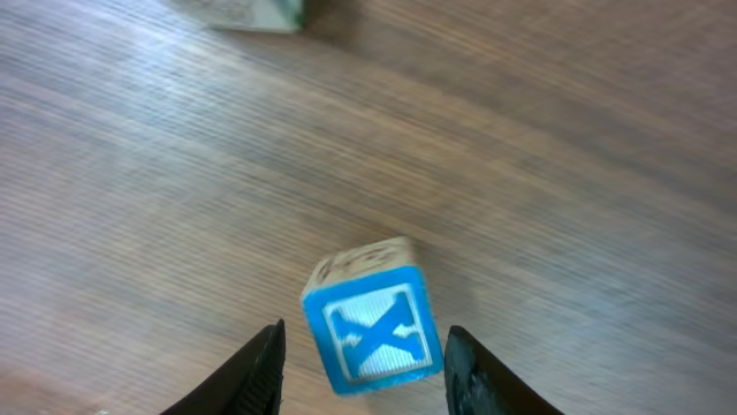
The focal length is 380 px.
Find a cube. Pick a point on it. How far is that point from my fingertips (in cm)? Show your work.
Where the fingertips would meet: at (364, 343), depth: about 9.5 cm
Cube: at (364, 294), depth: about 8.2 cm
Ahead = object depth - fingertip depth = 8.2 - 9.5 = -1.3 cm
Right of the fingertips: about 0.0 cm
Down from the fingertips: about -1.5 cm
Distance = sqrt(ahead^2 + right^2 + down^2) = sqrt((-1.3)^2 + 0.0^2 + (-1.5)^2) = 2.0 cm
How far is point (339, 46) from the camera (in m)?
0.11
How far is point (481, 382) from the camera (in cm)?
6.7
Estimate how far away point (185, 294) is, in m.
0.12
